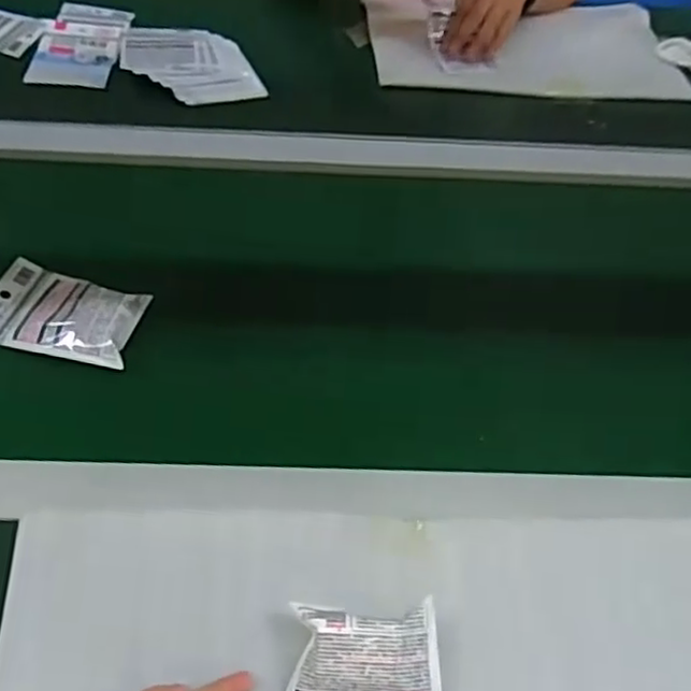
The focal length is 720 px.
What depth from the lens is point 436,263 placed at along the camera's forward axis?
887 mm

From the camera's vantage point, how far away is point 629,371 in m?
0.786

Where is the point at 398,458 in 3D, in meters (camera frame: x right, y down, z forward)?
(0.061, 0.143, 0.879)

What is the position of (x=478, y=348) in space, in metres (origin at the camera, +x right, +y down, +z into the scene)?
(0.151, 0.010, 0.871)

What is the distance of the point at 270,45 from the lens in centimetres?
125.3

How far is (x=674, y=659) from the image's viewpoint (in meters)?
0.468

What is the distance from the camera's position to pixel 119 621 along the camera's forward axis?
1.460 feet

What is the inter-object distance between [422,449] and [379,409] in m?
0.071

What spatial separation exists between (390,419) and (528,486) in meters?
0.392

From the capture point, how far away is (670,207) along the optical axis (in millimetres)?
768

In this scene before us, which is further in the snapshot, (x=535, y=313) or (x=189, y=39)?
(x=189, y=39)

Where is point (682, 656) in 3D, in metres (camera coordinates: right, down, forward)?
(0.214, 0.202, 0.469)

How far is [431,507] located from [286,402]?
0.413m

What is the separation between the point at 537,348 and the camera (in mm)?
841

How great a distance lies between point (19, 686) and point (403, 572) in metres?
0.257

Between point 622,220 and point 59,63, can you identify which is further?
point 59,63

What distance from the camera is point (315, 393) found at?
0.890m

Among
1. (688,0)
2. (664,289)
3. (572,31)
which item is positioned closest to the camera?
(664,289)

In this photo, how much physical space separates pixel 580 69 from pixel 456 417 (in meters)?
0.483

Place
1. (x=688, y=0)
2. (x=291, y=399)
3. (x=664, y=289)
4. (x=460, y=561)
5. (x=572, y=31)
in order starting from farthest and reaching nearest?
(x=688, y=0)
(x=572, y=31)
(x=291, y=399)
(x=664, y=289)
(x=460, y=561)

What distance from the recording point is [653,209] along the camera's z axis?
2.553 ft

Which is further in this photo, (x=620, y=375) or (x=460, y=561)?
(x=620, y=375)

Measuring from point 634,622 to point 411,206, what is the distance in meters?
0.549
